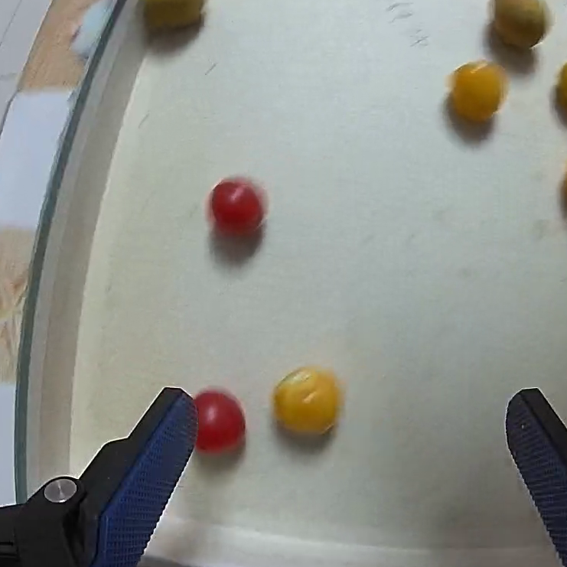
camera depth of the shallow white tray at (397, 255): 0.167 meters
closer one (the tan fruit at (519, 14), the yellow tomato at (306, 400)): the yellow tomato
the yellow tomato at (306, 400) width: 0.022 meters
